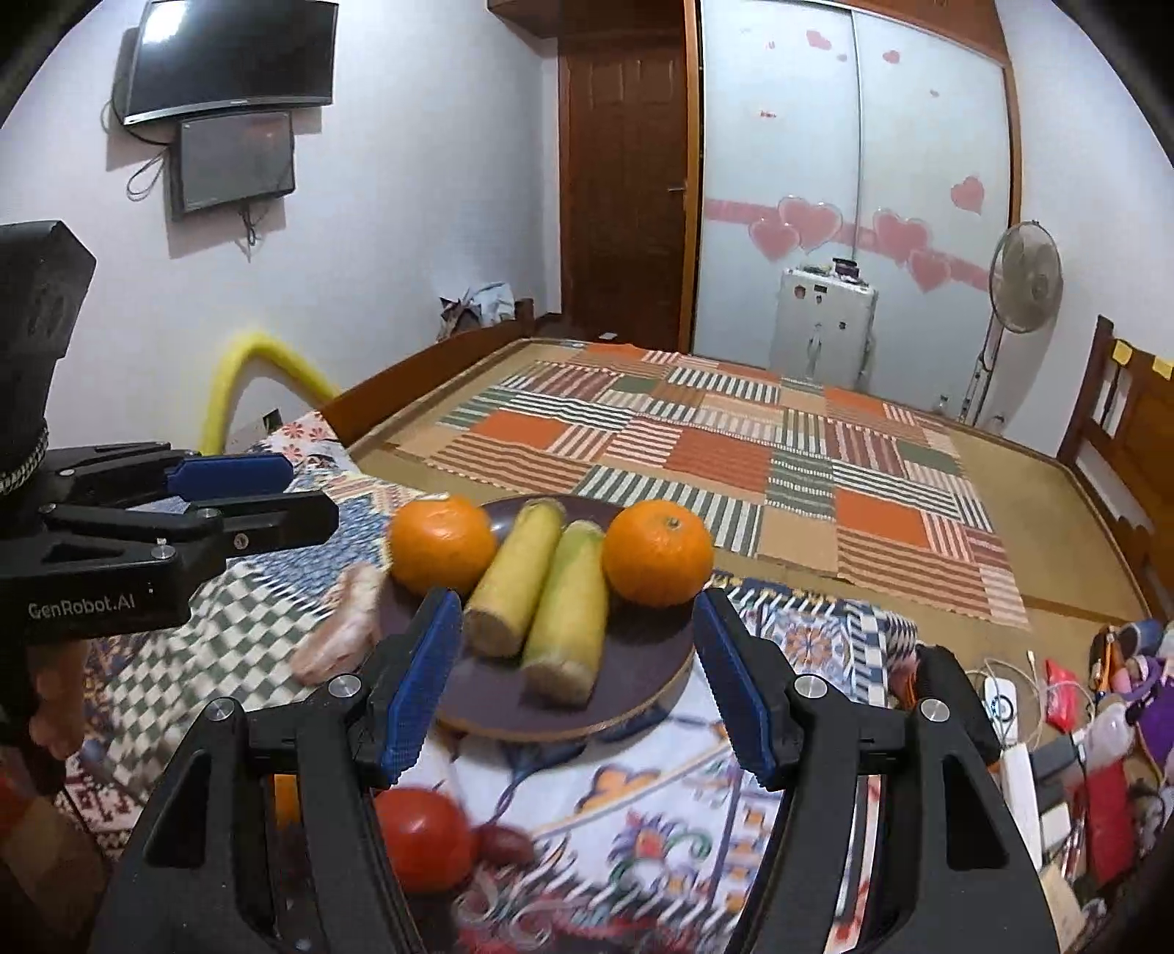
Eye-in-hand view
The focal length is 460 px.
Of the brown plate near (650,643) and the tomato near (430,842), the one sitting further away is the brown plate.
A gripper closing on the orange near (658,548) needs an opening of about 61mm.
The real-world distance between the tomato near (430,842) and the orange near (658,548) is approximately 177mm.
